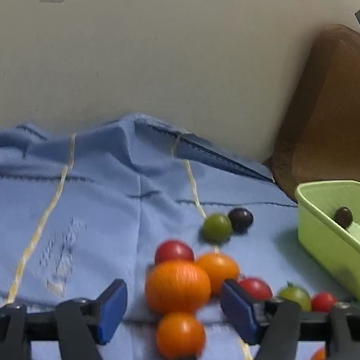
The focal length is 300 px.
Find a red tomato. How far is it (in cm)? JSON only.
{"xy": [174, 252], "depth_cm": 20.7}
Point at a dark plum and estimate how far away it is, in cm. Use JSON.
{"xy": [241, 219], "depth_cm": 27.9}
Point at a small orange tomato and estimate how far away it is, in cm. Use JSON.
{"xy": [180, 335], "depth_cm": 15.1}
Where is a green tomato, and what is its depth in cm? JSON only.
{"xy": [216, 228], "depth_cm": 25.6}
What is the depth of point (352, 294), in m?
0.232
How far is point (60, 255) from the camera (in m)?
0.210
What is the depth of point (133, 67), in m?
0.336
